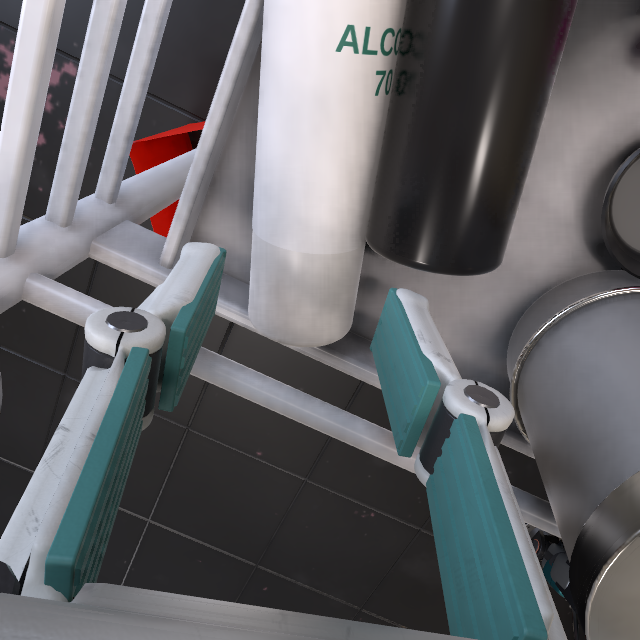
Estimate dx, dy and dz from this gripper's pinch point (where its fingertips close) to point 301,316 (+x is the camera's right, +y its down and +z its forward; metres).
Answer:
(-0.001, -0.003, 0.029)

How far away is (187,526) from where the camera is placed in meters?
1.27

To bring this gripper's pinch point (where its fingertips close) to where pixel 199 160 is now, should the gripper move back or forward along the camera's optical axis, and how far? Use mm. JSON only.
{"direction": "forward", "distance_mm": 37}

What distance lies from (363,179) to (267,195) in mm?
32

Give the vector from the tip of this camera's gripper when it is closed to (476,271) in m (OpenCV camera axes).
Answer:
(0.057, -0.017, 0.011)

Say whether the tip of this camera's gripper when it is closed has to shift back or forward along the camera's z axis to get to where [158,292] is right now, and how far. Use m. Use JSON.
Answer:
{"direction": "back", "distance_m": 0.029}

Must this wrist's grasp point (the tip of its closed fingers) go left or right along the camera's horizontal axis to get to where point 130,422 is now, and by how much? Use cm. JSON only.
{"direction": "left", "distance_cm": 2.8}

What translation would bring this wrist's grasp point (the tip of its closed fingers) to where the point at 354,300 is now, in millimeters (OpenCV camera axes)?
(19, -9, 41)

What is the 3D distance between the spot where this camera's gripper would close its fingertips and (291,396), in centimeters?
3.0

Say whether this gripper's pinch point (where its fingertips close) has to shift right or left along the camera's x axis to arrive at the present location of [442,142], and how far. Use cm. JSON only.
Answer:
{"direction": "right", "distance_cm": 4.2}

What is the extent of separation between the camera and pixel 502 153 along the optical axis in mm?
166

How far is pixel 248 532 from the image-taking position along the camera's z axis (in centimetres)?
125.3

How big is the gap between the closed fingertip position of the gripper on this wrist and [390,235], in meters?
0.04

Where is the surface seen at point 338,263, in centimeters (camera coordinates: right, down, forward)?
(0.6, -2.0, 19.4)

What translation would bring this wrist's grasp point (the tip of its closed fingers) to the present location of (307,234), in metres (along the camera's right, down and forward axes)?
(0.002, -0.030, 0.013)

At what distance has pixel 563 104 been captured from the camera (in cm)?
20.1

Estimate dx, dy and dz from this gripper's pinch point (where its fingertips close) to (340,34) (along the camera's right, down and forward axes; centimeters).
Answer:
(1.2, -8.1, -1.7)

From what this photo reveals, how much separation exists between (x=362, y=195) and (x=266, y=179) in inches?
1.26

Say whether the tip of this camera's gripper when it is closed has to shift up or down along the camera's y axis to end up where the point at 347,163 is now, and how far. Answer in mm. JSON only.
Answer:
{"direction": "up", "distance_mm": 50}

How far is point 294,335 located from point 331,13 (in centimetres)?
10.5
